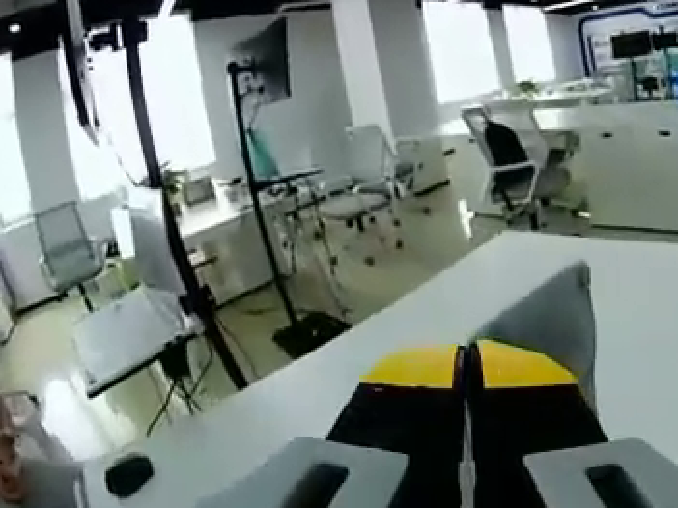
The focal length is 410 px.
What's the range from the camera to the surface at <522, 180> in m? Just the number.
2.23
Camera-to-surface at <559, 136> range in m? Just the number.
2.50
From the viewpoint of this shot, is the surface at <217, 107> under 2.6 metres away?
No
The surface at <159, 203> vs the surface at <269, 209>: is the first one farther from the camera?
No
